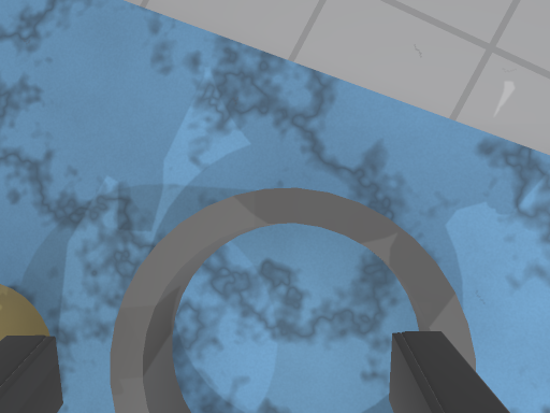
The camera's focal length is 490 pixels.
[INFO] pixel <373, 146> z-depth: 5.8 inches.
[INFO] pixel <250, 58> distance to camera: 6.1 inches.
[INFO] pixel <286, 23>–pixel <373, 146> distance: 1.9 inches.
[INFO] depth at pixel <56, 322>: 6.2 inches.
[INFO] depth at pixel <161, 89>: 6.2 inches.
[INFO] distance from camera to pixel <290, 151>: 6.0 inches.
